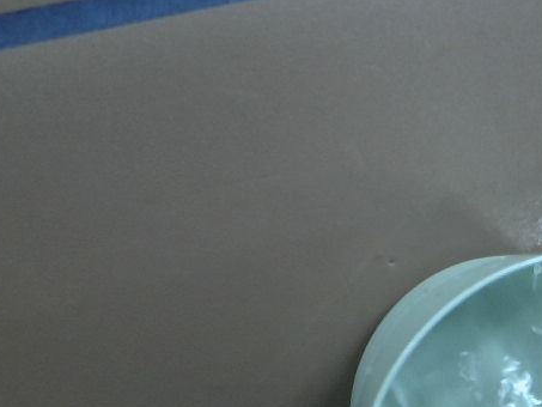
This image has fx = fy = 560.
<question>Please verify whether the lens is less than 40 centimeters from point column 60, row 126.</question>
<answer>Yes</answer>
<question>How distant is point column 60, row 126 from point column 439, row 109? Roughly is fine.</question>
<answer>About 0.12 meters</answer>
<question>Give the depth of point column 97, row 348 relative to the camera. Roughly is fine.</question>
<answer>About 0.17 meters</answer>
